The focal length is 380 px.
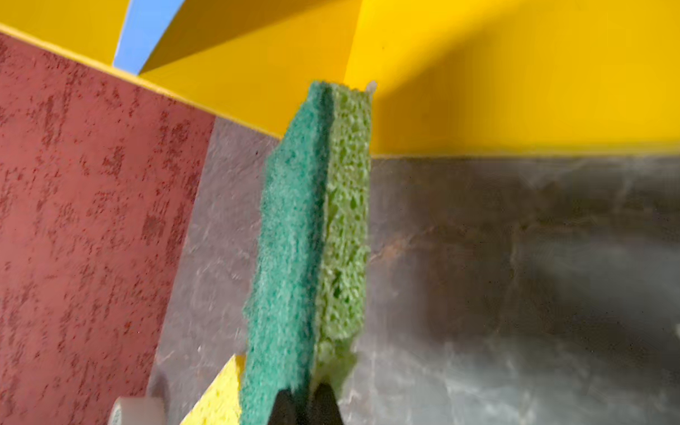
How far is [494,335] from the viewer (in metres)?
0.152

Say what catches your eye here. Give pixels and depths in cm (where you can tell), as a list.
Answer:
- green sponge (308,227)
- shelf (581,42): 13.5 cm

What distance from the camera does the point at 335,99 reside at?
106 millimetres

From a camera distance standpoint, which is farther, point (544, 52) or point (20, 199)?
point (20, 199)

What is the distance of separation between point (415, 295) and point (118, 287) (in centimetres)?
49.3

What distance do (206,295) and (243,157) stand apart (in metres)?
0.145

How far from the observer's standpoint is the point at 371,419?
18.8 centimetres

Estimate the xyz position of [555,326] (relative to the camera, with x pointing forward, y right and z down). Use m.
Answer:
(0.137, 0.070, 0.035)

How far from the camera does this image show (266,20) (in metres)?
0.210

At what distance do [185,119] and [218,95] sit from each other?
0.397m

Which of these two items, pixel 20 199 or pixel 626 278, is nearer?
pixel 626 278

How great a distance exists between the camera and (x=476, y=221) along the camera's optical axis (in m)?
0.166

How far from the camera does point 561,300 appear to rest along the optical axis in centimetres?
13.7

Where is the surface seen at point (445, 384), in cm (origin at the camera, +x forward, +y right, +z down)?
(16.3, 4.1, 6.5)

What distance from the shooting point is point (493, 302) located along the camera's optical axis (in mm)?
155

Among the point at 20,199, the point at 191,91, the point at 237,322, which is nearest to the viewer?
the point at 191,91

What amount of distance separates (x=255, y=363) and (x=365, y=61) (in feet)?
0.575

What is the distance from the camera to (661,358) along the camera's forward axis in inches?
4.55
